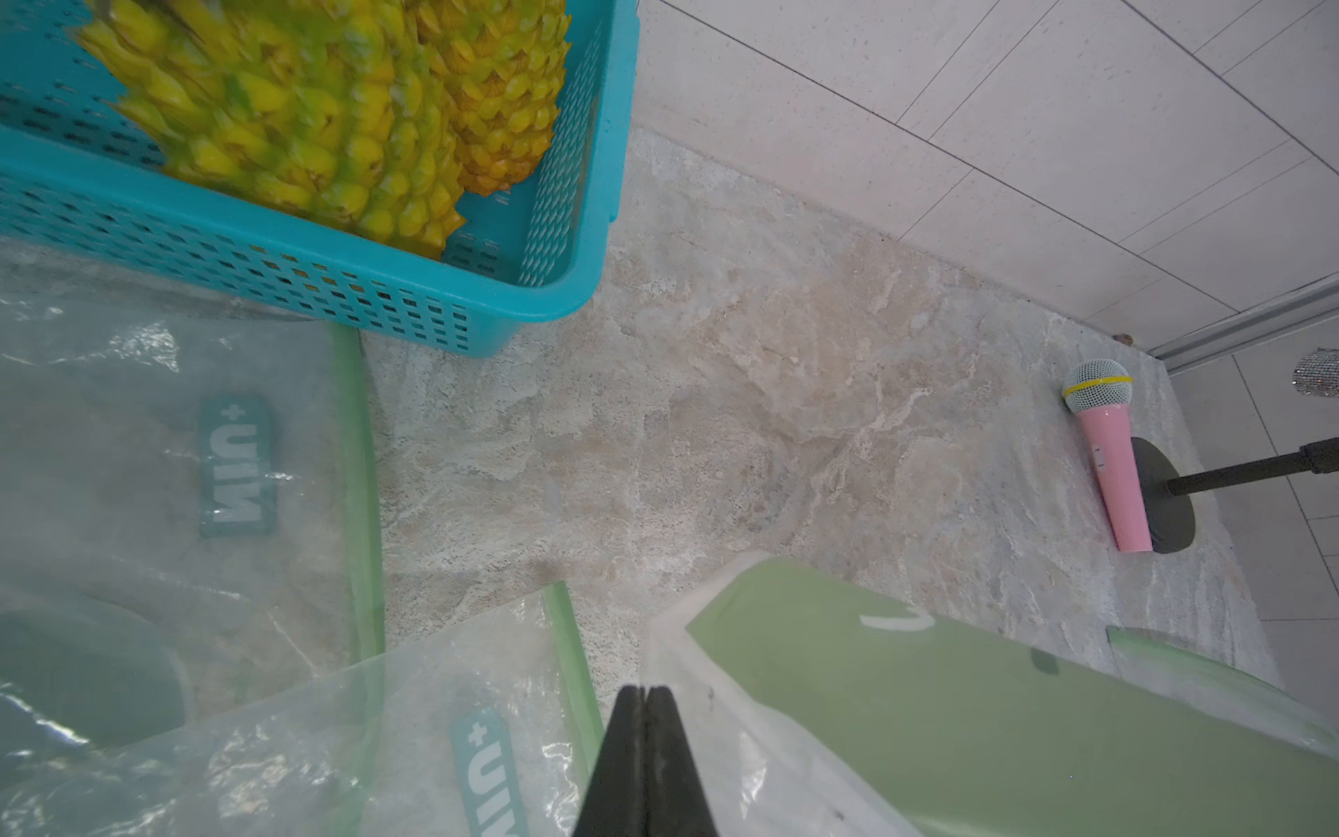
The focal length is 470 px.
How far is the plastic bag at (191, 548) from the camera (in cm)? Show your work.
Physical size ~ 16.3 cm
Edges: (191, 316), (191, 718)
Size in the image = 718 - 316 = 402 px
Depth = focal length * physical size / size in the image = 470 * 16.3 / 402 = 19.1 cm
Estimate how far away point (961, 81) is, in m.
0.37
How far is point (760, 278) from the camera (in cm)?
37.4
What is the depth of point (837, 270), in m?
0.41
